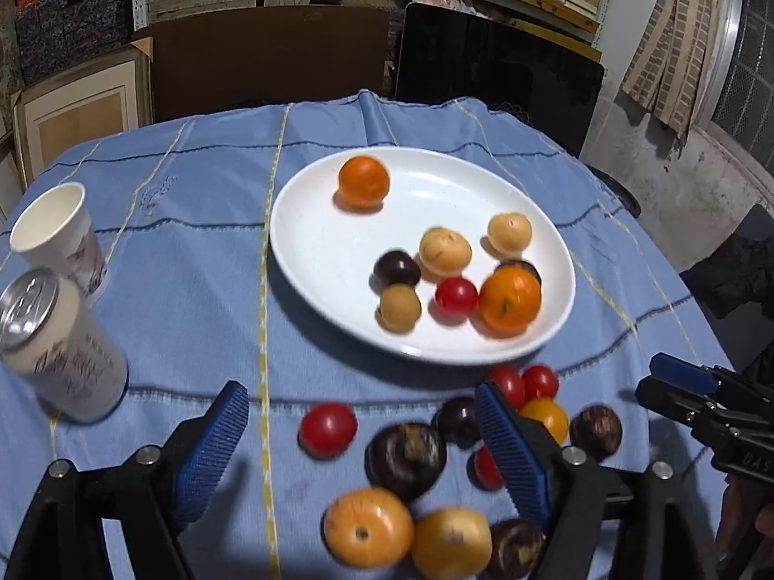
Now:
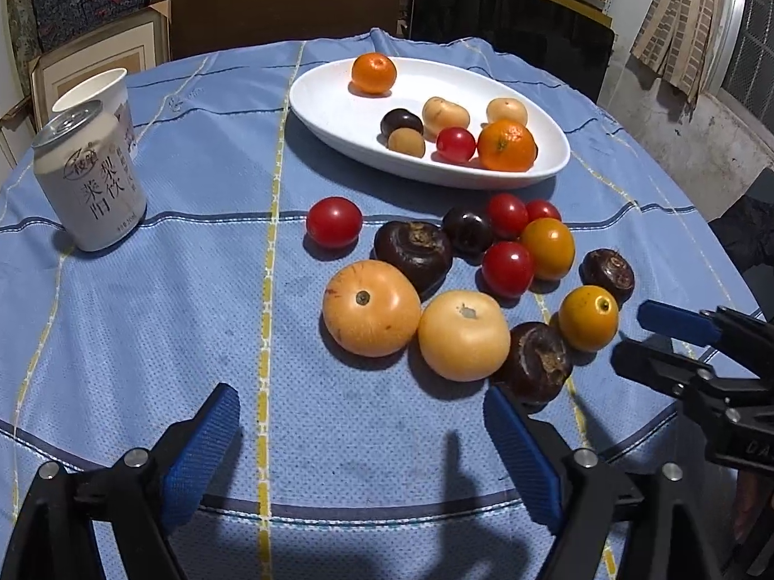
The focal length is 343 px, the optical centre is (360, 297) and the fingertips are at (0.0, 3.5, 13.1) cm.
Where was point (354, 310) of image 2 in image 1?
[354, 544]
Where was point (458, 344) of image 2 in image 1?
[446, 566]
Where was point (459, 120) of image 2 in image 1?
[461, 260]
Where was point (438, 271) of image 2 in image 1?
[431, 482]
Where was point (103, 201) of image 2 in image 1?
[83, 390]
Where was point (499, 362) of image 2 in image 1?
[480, 569]
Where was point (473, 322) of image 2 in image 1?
[460, 549]
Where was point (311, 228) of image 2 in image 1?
[306, 439]
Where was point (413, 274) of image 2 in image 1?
[408, 492]
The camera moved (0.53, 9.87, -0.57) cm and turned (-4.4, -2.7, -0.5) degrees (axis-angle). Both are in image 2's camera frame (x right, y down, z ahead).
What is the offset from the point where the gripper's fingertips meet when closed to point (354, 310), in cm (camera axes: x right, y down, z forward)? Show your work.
Same point in image 1: (354, 544)
Lens distortion: too large to triangulate
Depth by eye ≈ 14.3 cm
Right of the camera = (x − centre x) × depth ÷ focal length = (354 − 360) × 14.3 ÷ 343 = -0.3 cm
Down from the camera = (y − centre y) × depth ÷ focal length = (310 − 297) × 14.3 ÷ 343 = 0.5 cm
From the fingertips = (right, down, depth) − fingertips = (-0.3, 0.5, 14.3) − (0.0, 3.5, 13.1) = (-0.3, -3.0, 1.2) cm
If I closed now, would that point be between the fingertips? no
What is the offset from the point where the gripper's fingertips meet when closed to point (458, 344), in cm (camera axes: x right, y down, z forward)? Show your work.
Same point in image 1: (446, 566)
Lens distortion: too large to triangulate
Depth by eye ≈ 13.4 cm
Right of the camera ≈ 4.0 cm
Down from the camera ≈ 1.9 cm
From the fingertips = (right, down, depth) − fingertips = (4.0, 1.9, 13.4) − (0.0, 3.5, 13.1) = (4.0, -1.6, 0.3) cm
If I closed now, would that point be between the fingertips? maybe
